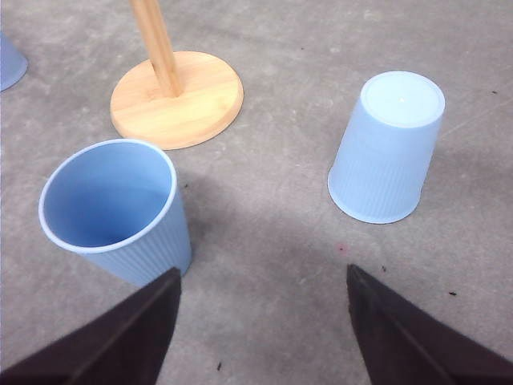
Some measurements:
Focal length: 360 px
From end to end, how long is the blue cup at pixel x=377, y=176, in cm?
12 cm.
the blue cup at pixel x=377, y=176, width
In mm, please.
66 mm.
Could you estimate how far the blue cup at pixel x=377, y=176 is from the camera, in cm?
28 cm.
